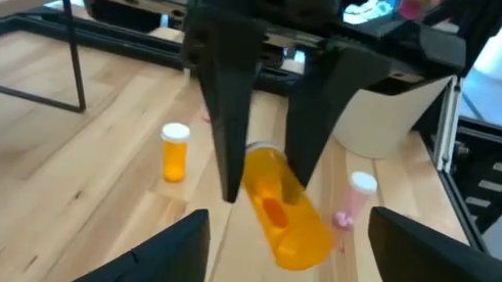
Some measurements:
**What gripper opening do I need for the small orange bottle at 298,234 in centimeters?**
That'd be about 2.3 centimetres.

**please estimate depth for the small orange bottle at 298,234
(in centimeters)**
Close to 12.8 centimetres.

